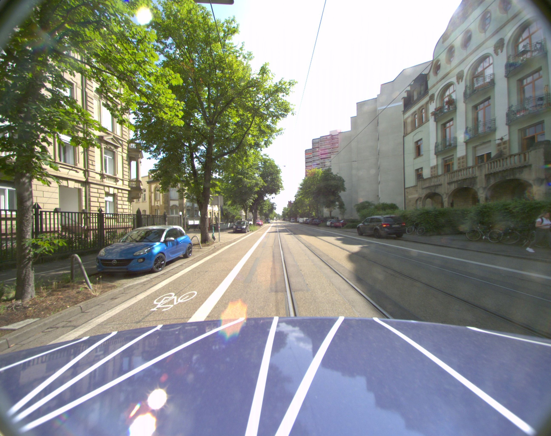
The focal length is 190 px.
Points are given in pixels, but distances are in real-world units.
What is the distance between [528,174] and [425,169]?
11.3 meters

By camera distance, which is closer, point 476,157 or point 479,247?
point 479,247

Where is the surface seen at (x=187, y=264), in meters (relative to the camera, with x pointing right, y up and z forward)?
(-3.67, -1.84, 7.95)

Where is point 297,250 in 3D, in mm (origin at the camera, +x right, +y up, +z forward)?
(1140, -1609, 10472)

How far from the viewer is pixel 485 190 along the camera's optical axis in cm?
1408

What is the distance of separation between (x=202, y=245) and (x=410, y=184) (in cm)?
2606

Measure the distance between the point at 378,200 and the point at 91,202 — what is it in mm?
42301

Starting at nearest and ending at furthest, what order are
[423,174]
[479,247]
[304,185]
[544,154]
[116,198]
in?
1. [479,247]
2. [544,154]
3. [116,198]
4. [423,174]
5. [304,185]

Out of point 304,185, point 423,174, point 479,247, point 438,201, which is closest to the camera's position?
point 479,247

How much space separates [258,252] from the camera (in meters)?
10.1

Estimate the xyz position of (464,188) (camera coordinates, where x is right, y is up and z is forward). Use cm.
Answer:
(1676, 278, 1724)

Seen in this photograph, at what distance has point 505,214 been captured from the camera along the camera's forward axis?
30.9 feet

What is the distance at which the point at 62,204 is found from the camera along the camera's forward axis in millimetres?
14686

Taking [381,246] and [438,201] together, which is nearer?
[381,246]

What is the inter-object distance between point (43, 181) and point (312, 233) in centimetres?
2032

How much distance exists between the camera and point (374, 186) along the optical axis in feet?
129

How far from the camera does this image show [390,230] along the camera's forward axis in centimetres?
1363

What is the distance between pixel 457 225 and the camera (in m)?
14.2

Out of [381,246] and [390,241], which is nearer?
[381,246]

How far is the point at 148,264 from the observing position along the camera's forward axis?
19.3 ft

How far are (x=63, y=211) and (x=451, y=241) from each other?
2713cm

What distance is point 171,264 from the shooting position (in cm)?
790

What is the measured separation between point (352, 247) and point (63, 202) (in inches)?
828
